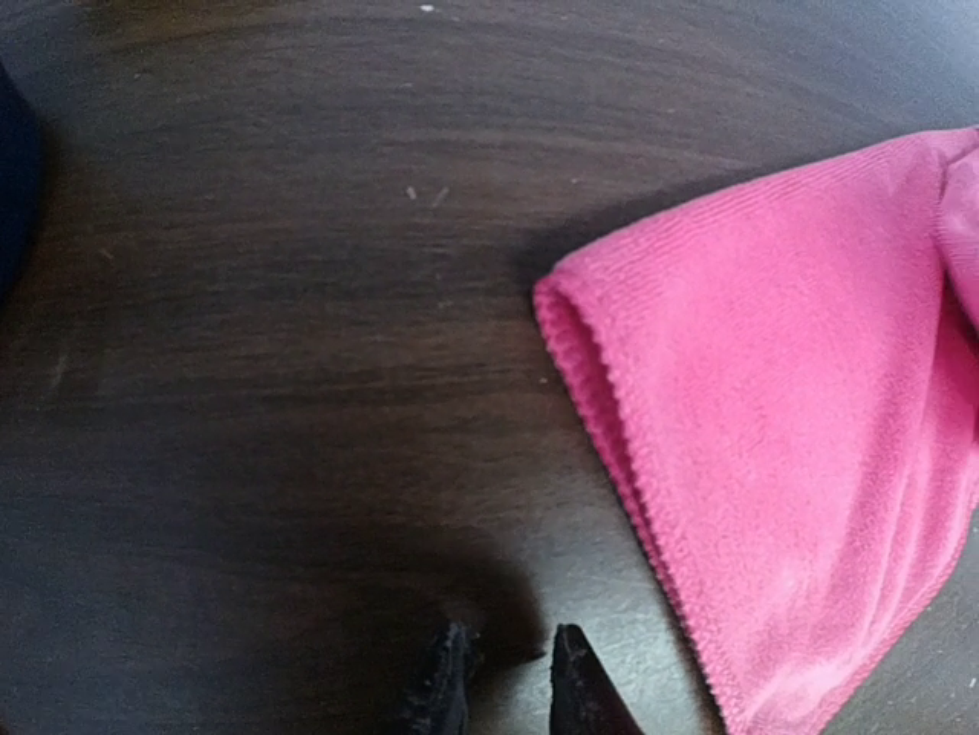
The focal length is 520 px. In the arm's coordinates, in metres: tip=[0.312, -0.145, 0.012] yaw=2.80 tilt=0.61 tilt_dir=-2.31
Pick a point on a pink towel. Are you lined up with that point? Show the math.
Pink towel: pixel (762, 345)
Where the gripper would land, going straight down: (501, 641)
Gap right in the image: about 0.066 m
Gap up in the image: about 0.065 m
Image right, in the arm's axes = (cos(yaw), sin(yaw)) = (cos(2.80), sin(2.80)) = (-0.942, 0.335)
Image up, in the arm's axes = (-sin(yaw), cos(yaw)) = (-0.335, -0.942)
Move = gap right * image right + gap up * image up = 0.066 * (-0.942, 0.335) + 0.065 * (-0.335, -0.942) = (-0.084, -0.039) m
New position = tip + move = (0.312, -0.145) + (-0.084, -0.039) = (0.228, -0.184) m
Length of the move = sqrt((-0.084)^2 + (-0.039)^2) = 0.093 m
Lined up (within 0.02 m)? 0.093 >= 0.02, so no
